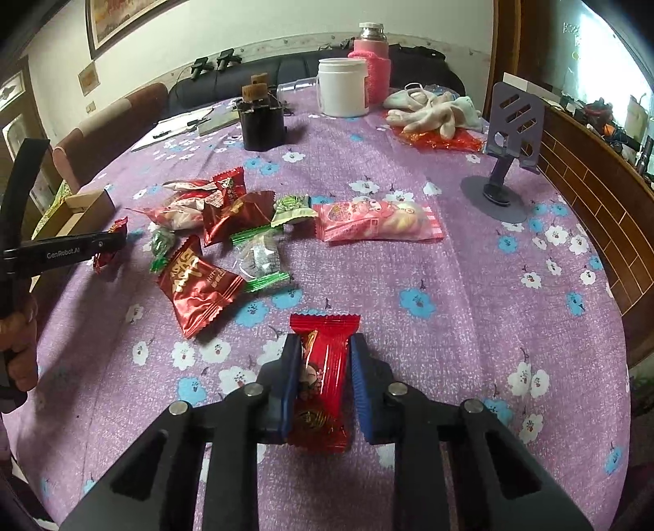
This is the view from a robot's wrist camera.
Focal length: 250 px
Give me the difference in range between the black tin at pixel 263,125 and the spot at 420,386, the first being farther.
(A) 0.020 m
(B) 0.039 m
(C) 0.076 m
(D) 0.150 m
(D) 0.150 m
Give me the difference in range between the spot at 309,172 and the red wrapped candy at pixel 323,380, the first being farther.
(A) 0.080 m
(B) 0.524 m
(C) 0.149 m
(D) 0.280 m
(C) 0.149 m
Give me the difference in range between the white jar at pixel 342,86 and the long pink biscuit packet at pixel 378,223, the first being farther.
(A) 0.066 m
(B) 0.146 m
(B) 0.146 m
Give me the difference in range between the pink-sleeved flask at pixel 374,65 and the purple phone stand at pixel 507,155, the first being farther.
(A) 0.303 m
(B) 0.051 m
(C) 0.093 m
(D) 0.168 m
(D) 0.168 m
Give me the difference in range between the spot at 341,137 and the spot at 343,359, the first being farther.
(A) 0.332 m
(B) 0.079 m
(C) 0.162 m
(C) 0.162 m
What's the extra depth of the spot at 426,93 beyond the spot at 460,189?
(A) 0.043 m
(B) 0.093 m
(B) 0.093 m
